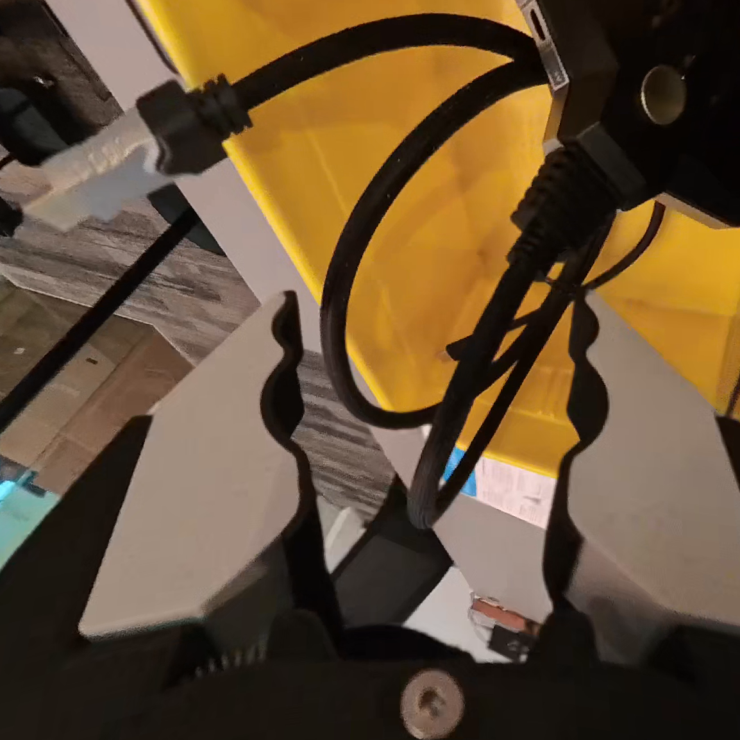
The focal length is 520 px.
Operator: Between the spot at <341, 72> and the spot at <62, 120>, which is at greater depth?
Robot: The spot at <62, 120>.
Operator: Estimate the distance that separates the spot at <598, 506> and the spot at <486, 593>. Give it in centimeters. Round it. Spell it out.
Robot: One hundred forty-four centimetres.
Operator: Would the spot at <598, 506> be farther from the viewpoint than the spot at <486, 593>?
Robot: No.
